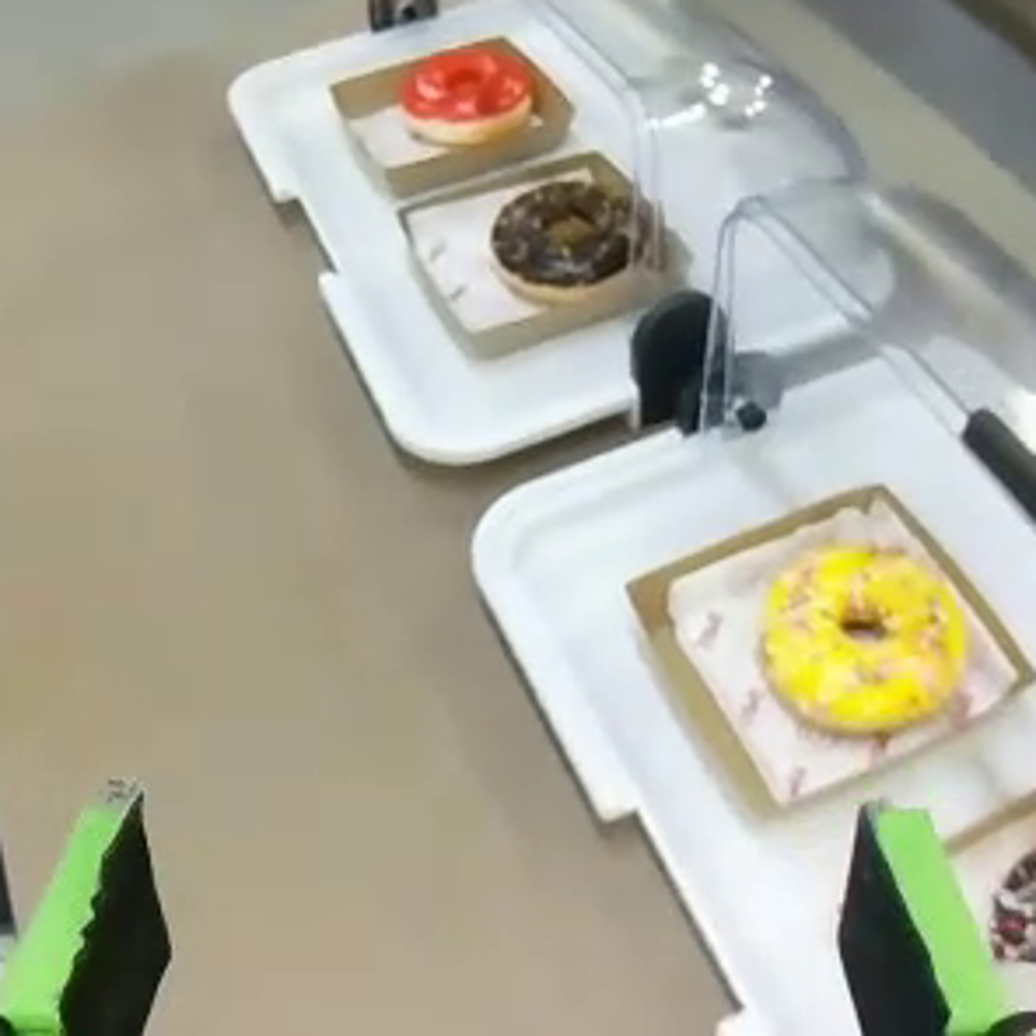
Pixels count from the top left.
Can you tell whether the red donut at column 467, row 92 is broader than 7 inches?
Nope.
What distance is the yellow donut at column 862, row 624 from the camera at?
21.9 inches.
